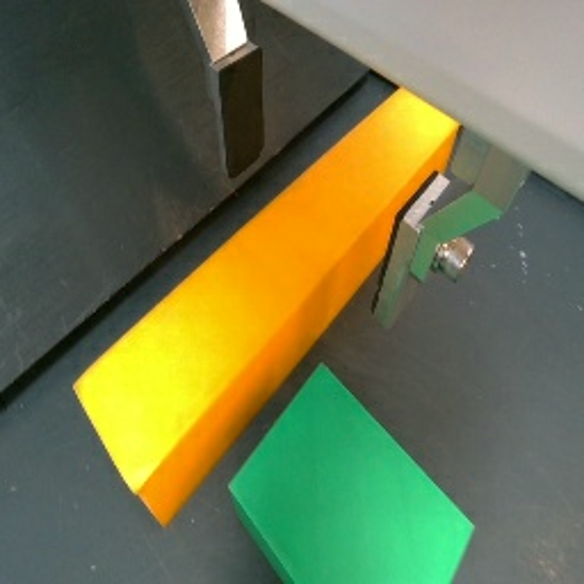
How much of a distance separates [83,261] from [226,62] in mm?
91

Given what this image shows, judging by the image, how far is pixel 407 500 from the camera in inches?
4.27

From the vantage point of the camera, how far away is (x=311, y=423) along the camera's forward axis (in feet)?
0.390

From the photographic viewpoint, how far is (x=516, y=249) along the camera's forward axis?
198 millimetres

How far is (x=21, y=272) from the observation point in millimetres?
146

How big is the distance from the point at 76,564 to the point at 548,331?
0.217 metres

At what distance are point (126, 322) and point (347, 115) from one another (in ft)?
0.590

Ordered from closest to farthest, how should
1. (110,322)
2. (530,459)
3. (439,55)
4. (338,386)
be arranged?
(439,55) < (338,386) < (530,459) < (110,322)

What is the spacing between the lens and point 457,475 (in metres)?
0.142

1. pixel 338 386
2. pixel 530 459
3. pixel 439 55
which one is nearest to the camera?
pixel 439 55

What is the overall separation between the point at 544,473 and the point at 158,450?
0.487ft

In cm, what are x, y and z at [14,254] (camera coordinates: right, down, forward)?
(-11.0, -1.2, 14.4)

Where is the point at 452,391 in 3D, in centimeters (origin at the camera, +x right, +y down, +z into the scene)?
(7.5, 3.2, 15.9)

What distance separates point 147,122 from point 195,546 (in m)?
0.143

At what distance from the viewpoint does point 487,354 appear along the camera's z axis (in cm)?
16.7

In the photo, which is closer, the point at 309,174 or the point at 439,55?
the point at 439,55

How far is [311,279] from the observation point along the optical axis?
0.451ft

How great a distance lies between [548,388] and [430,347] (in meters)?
0.053

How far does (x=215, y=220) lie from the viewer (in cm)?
20.1

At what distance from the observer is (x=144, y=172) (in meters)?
0.173

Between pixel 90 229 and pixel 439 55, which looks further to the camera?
pixel 90 229

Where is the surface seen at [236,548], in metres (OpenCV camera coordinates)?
(-0.018, 0.069, 0.128)

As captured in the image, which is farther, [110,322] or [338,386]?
[110,322]
